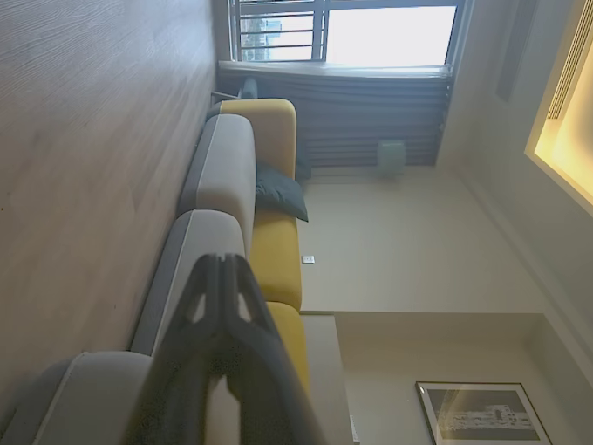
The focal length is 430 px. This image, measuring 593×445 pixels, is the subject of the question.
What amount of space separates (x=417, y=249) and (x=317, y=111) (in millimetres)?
1531

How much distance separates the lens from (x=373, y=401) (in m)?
2.792

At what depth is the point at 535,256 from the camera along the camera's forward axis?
3.439m

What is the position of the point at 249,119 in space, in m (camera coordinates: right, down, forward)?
(-0.351, -0.762, 3.099)

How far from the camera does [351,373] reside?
2928mm

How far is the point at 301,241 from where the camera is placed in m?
3.303

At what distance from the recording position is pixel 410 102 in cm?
395.3

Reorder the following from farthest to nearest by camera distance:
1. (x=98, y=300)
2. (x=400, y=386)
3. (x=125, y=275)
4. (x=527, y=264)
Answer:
(x=527, y=264), (x=400, y=386), (x=125, y=275), (x=98, y=300)

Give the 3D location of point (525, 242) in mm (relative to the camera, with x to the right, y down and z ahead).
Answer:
(1764, 151, 3591)

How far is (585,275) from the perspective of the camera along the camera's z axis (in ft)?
10.136

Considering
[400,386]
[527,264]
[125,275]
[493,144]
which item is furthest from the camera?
[493,144]

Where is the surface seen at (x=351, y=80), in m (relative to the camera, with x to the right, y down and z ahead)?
(0.464, -1.253, 3.833)

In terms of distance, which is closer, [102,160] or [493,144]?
[102,160]

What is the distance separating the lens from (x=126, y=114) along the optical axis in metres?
1.377

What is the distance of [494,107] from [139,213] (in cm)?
357.5

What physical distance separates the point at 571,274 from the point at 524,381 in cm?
81.1

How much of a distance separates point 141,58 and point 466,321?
2.536m

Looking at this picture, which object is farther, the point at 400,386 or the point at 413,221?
the point at 413,221

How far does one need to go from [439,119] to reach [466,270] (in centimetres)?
153.0

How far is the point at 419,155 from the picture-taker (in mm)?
4231

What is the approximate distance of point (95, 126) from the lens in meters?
1.129

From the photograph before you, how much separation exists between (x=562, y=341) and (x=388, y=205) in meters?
1.566

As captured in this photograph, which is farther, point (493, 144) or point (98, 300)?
point (493, 144)
